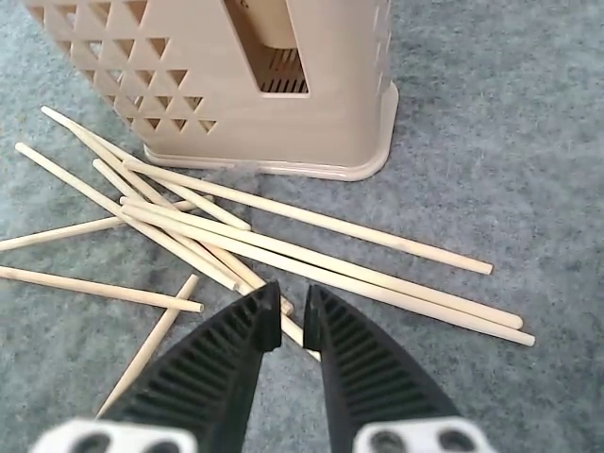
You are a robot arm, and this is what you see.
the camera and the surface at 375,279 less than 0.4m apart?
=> yep
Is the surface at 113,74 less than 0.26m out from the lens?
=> yep
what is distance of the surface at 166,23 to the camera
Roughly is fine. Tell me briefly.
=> Maybe 0.16m.
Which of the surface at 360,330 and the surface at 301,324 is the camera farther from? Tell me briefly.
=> The surface at 301,324 is deeper.
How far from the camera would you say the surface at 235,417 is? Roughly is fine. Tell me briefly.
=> The surface at 235,417 sits about 0.09m away.
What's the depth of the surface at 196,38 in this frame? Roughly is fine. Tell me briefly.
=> Estimated at 0.16m.
